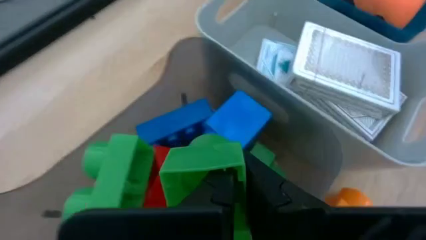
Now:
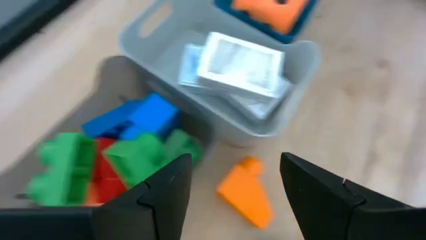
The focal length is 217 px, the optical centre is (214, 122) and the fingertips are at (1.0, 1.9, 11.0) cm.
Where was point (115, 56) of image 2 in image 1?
[190, 38]
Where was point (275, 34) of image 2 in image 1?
[387, 29]
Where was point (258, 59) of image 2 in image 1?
[370, 58]
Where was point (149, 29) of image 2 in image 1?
[223, 14]
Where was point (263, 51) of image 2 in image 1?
[375, 48]
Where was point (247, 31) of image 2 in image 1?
[344, 24]
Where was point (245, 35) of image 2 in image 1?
[342, 29]
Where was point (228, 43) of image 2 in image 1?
[326, 36]
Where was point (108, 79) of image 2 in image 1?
[176, 67]
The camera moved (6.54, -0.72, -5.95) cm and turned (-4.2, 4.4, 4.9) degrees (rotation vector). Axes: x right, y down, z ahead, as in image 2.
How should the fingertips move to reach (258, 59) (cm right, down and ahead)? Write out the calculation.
Match in image 1: (370, 58)
Lens distortion: small
With the camera's turn undone = (370, 58) rotated by (4.2, -4.4, -4.9) degrees = (343, 32)
Shift in x = 343 - 258 = 85 px
Pixels from centre = 343 - 214 = 129 px
Depth = (focal length * move right - pixels from centre * move ahead) / shift = (217 * 6.54 - 129 * (-5.95)) / 85 = (1419.18 - (-767.55)) / 85 = 2186.73 / 85 = 25.7 cm
Right of the camera = (x - centre x) * depth / focal length = (258 - 214) * 25.7 / 217 = 5.2 cm
Down from the camera = (y - centre y) * depth / focal length = (59 - 122) * 25.7 / 217 = -7.5 cm
Offset = (right, down, depth) - fingertips = (5.2, -7.5, 25.7) - (1.0, 1.9, 11.0) = (4.2, -9.4, 14.7) cm
Would the fingertips close on that exact spot? no
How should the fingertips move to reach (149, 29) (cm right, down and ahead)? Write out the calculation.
Match in image 1: (223, 14)
Lens distortion: small
With the camera's turn undone = (223, 14) rotated by (4.2, -4.4, -4.9) degrees = (196, -6)
Shift in x = 196 - 149 = 47 px
Pixels from centre = 196 - 214 = -18 px
Depth = (focal length * move right - pixels from centre * move ahead) / shift = (217 * 6.54 - (-18) * (-5.95)) / 47 = (1419.18 - 107.1) / 47 = 1312.08 / 47 = 27.9 cm
Right of the camera ~ -8.5 cm
Down from the camera ~ -12.1 cm
Offset = (right, down, depth) - fingertips = (-8.5, -12.1, 27.9) - (1.0, 1.9, 11.0) = (-9.5, -14.0, 16.9) cm
Would the fingertips close on that exact spot? no
